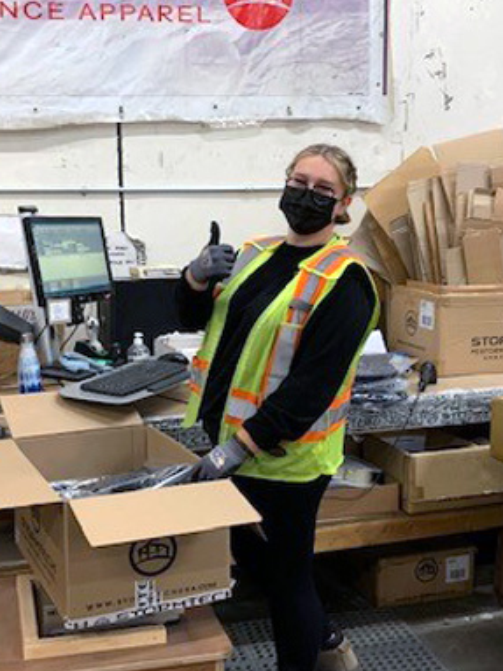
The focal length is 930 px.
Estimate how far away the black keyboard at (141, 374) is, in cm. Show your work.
Opposite edges: (80, 387), (189, 365)
Physical size ≈ 31.0 cm
Size in the image = √((189 - 80)² + (387 - 365)²) = 111 px
Distance from the camera = focal length · physical size / size in the image = 930 · 31.0 / 111 = 259.7 cm
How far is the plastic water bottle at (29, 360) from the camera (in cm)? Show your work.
Opposite edges: (25, 333), (31, 393)
Physical size ≈ 16.9 cm
Size in the image = √((31 - 25)² + (393 - 333)²) = 60 px
Distance from the camera = focal length · physical size / size in the image = 930 · 16.9 / 60 = 261.9 cm
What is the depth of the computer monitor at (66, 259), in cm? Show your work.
Opposite edges: (28, 259), (110, 259)
Physical size ≈ 24.4 cm
Size in the image = 110 - 28 = 82 px
Distance from the camera = focal length · physical size / size in the image = 930 · 24.4 / 82 = 276.7 cm
